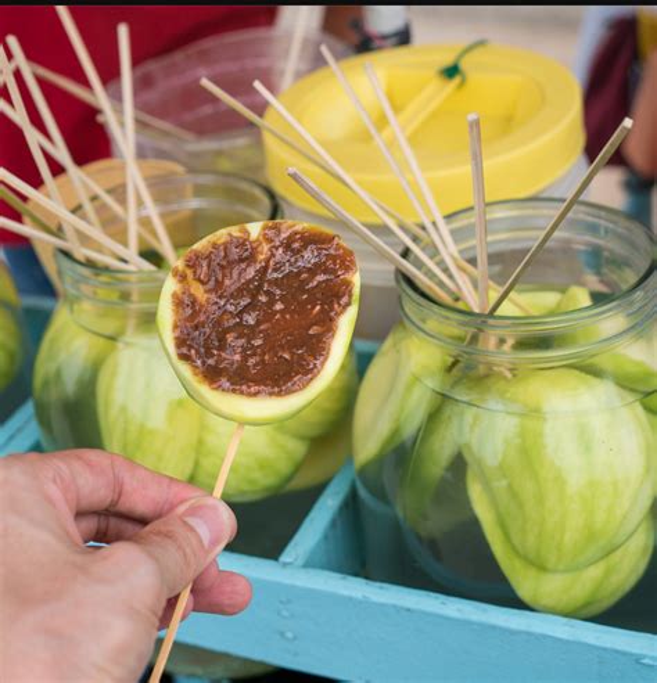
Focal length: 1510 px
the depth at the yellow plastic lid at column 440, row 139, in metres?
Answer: 0.926 m
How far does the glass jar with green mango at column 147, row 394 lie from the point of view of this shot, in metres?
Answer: 0.787 m
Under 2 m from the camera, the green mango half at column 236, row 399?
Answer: Yes
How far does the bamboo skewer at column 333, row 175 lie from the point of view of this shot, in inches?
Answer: 30.1 in
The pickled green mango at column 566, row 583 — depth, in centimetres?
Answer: 74.1 cm
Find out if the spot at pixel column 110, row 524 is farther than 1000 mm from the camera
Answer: No
